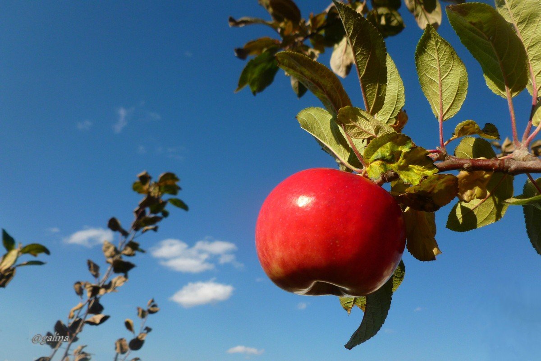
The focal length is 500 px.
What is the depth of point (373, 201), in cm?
25.0
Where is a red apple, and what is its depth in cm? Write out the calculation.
Pixel: (330, 234)
Opposite edges: (255, 230), (405, 238)
Size in pixels = √((405 - 255)² + (238 - 230)²) = 150 px
True size ≈ 7.6 cm
Distance = focal length · true size / size in pixels = 500 · 7.6 / 150 = 25.3 cm
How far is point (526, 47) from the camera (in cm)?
25.7
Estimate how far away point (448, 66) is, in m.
0.26
